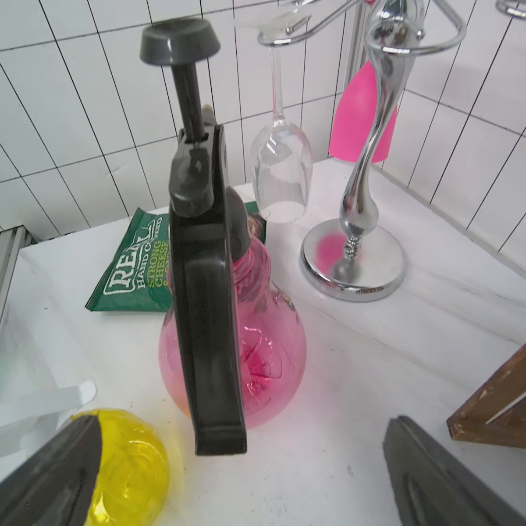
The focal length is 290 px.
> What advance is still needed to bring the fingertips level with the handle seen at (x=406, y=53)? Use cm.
19.8 cm in the pointing direction.
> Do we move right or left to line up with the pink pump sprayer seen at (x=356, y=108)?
right
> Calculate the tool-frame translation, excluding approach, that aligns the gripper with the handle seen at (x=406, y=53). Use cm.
The sideways and vertical offset from the gripper's axis to the handle seen at (x=406, y=53) is 11.8 cm to the right and 12.1 cm up.
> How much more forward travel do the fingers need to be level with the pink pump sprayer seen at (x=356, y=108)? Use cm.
That'd be 34.3 cm.
